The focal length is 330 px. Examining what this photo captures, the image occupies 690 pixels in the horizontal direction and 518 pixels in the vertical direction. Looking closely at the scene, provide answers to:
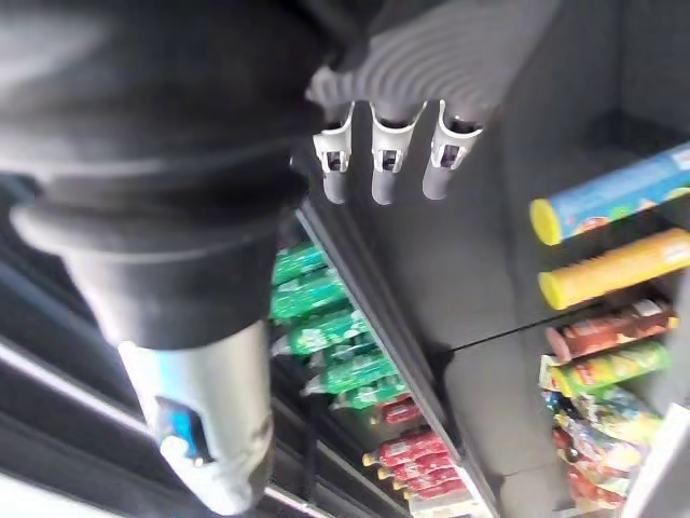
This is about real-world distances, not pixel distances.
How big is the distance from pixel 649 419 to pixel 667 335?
18.2 cm

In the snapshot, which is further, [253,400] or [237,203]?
[253,400]

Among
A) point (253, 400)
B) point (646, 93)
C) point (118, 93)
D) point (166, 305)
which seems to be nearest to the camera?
point (118, 93)

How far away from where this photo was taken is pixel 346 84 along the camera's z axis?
78 mm

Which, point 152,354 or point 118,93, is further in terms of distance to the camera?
point 152,354

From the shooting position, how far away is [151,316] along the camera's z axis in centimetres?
6.1

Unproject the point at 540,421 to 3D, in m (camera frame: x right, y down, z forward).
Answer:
(0.546, 0.402, 0.868)

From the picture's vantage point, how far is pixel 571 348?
0.519 meters

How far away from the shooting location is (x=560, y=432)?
0.821 meters

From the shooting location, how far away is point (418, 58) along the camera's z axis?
2.77 inches

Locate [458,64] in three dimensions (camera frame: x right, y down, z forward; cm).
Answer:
(2.7, -4.6, 7.2)

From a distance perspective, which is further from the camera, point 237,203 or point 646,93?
point 646,93

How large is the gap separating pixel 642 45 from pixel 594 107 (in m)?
0.081

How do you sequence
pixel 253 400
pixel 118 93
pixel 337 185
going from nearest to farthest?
1. pixel 118 93
2. pixel 253 400
3. pixel 337 185

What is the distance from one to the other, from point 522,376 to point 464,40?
849mm

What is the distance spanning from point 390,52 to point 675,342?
2.217 ft

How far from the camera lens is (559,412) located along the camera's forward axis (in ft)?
2.380

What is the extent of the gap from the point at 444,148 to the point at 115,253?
0.118 meters

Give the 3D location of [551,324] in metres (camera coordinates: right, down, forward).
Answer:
(0.434, 0.107, 0.655)

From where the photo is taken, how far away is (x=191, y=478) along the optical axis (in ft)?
0.279

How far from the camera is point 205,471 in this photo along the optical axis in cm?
8.2

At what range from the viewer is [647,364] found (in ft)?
1.681

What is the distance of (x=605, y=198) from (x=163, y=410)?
16.34 inches
